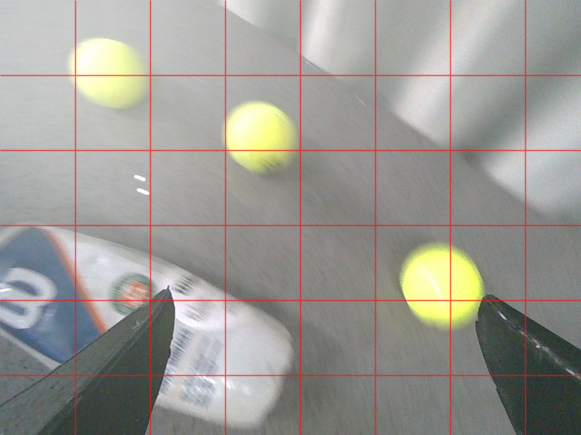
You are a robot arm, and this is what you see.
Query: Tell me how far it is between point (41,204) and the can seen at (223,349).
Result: 22.1cm.
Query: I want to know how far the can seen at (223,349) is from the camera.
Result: 23.2cm.
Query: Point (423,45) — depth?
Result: 42.1cm.
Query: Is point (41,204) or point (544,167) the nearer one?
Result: Point (41,204).
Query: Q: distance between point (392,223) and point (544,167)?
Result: 19.6cm.
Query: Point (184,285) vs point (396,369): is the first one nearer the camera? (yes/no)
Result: Yes.
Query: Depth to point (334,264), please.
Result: 35.1cm.
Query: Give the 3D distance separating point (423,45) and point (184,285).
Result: 38.0cm.
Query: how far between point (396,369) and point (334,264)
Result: 10.7cm.
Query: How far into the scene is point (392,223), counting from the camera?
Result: 39.1cm.
